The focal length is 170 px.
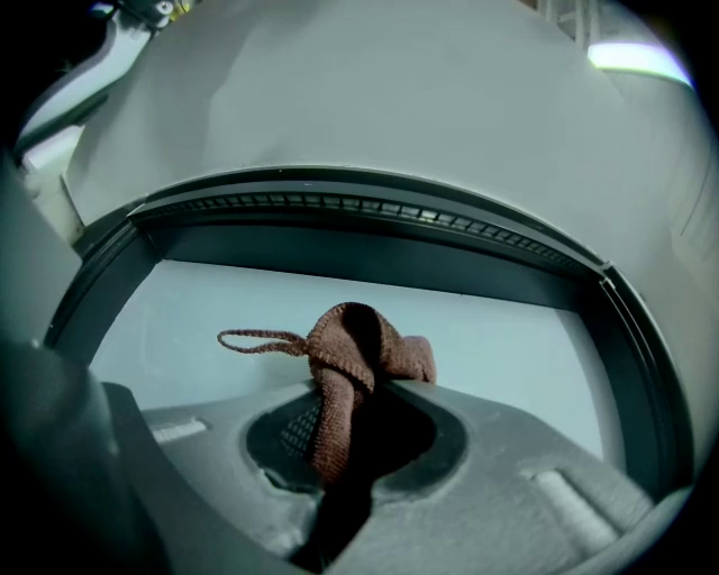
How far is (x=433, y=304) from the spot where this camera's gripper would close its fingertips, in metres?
0.114

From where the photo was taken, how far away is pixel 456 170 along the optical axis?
0.168m

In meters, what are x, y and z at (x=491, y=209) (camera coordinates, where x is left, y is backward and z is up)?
(-0.167, -0.176, 0.100)

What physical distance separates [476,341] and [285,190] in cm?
21.8

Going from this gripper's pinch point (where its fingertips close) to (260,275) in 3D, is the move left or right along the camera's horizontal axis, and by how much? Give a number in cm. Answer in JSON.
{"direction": "left", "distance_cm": 11.0}

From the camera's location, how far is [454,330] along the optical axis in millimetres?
155

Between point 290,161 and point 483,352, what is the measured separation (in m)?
0.308

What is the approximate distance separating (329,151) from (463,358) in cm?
26.4

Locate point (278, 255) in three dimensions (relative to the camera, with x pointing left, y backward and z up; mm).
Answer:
(91, -173, 34)

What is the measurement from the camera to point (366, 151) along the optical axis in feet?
0.546

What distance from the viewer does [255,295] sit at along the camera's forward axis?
0.524 feet

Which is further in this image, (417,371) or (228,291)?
(228,291)

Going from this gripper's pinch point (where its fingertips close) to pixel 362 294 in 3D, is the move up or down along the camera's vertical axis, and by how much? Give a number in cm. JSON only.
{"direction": "up", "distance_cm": 4.5}

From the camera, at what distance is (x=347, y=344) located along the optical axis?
96mm

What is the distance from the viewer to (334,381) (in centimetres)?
7.9

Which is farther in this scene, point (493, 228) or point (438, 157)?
point (438, 157)

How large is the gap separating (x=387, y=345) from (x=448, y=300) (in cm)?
12.3

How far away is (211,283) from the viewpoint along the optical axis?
16.3 cm

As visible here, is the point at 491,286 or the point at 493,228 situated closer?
the point at 493,228

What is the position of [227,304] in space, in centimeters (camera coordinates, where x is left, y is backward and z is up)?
(13.7, -14.7, -1.8)

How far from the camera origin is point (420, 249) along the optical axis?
6.14 inches

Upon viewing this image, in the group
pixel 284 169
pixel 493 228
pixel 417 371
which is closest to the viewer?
pixel 417 371

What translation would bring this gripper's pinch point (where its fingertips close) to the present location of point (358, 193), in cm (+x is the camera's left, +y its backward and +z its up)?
(-0.5, -0.6, 12.0)

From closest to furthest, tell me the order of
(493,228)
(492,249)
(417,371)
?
(417,371) < (493,228) < (492,249)

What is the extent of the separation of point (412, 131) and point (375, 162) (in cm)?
5.6

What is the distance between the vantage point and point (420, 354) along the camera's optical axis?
0.101 meters

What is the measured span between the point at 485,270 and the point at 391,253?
0.356 ft
